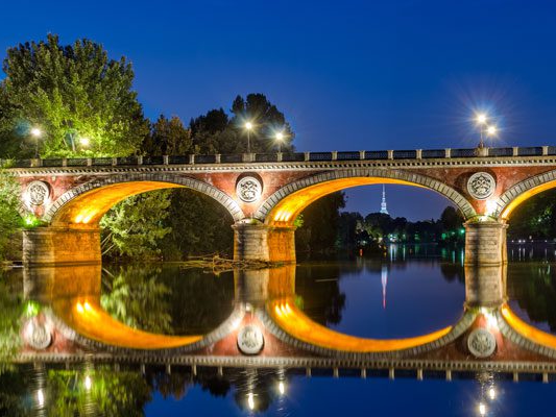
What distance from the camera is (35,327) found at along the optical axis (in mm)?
19308

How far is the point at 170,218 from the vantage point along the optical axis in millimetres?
64334

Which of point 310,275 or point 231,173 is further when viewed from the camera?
point 231,173

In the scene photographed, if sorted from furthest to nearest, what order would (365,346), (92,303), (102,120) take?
(102,120), (92,303), (365,346)

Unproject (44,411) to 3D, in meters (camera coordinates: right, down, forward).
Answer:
(-3.39, 2.94, 10.48)

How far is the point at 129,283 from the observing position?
3654cm

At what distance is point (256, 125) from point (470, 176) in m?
33.9

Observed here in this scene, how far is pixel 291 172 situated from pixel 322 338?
32691 mm

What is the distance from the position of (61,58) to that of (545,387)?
58.1 m

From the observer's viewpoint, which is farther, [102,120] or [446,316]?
[102,120]

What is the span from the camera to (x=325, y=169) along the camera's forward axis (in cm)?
4904

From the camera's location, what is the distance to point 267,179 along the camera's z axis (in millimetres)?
50119

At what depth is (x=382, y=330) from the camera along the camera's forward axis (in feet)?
62.3

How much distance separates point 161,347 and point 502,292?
17559 millimetres

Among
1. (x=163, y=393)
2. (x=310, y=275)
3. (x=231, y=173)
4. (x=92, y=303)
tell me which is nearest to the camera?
(x=163, y=393)

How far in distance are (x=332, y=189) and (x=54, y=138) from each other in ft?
77.2

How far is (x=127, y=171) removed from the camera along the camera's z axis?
52044 mm

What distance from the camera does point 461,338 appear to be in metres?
17.0

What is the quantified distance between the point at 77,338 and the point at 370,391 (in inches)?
333

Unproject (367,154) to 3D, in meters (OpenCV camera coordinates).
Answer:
(6.14, -3.67, 48.98)

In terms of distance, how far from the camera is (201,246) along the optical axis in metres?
66.5

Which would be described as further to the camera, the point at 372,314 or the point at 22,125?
the point at 22,125

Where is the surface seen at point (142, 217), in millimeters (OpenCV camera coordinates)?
(-11034, 722, 58675)
